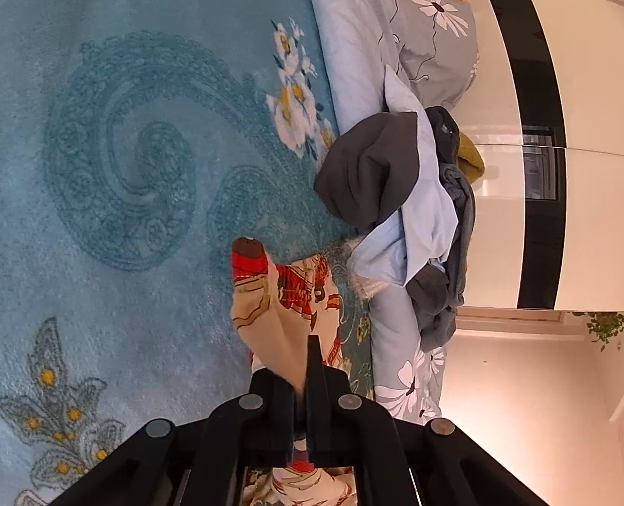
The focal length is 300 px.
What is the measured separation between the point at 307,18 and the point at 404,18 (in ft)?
1.095

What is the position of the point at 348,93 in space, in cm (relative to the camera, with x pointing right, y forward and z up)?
(5.2, 36.1, 21.6)

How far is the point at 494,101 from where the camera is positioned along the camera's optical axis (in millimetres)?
1290

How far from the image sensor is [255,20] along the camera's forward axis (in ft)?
0.766

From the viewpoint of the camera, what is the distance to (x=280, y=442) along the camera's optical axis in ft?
0.219

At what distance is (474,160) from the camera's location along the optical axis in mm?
557

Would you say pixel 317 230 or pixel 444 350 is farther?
pixel 444 350

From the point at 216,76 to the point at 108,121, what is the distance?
10.5 cm

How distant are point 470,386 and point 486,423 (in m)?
0.485

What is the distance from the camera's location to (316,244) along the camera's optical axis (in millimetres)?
334

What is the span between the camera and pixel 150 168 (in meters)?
0.152

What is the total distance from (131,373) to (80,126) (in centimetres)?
13.8

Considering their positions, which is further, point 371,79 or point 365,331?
point 365,331

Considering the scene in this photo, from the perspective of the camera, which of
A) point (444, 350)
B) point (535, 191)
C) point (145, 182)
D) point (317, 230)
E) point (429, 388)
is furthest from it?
point (535, 191)

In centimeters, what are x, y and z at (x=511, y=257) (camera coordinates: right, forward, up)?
(123.7, 155.4, -1.5)

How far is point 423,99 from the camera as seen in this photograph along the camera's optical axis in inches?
36.13

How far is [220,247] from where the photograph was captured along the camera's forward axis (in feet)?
0.672

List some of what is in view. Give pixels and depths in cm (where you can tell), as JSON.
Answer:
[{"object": "floral duvet", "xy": [425, 19]}, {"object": "beige car-print garment", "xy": [285, 311]}, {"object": "teal bedspread", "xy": [71, 165], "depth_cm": 10.7}]
